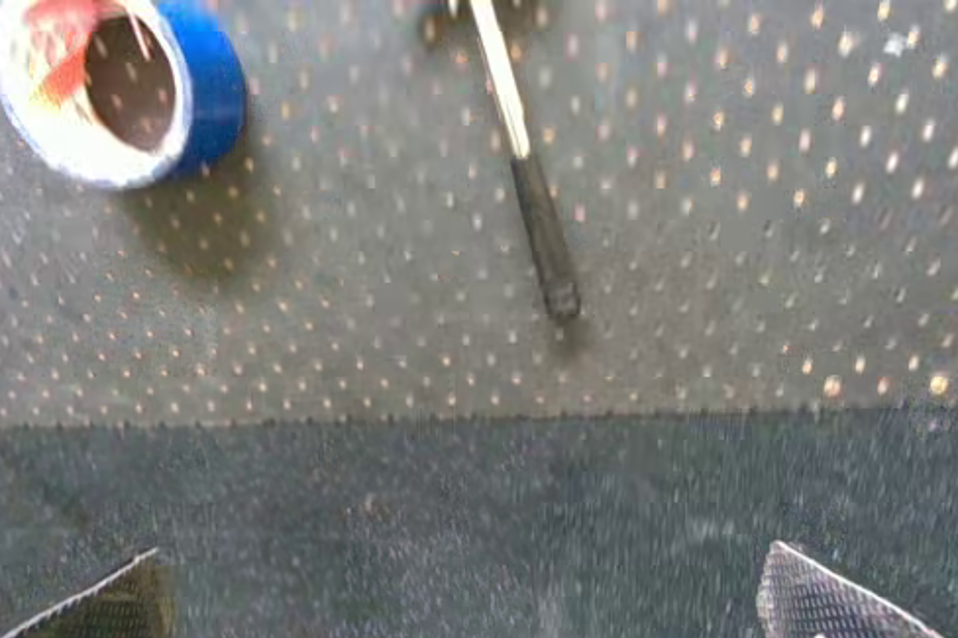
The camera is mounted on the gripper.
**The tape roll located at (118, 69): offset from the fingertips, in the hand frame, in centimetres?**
left 17.2, up 5.1, forward 26.1

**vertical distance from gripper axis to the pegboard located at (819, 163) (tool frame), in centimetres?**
up 1.4

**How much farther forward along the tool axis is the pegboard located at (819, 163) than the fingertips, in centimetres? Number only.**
22.9

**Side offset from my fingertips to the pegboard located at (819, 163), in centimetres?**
right 15.7

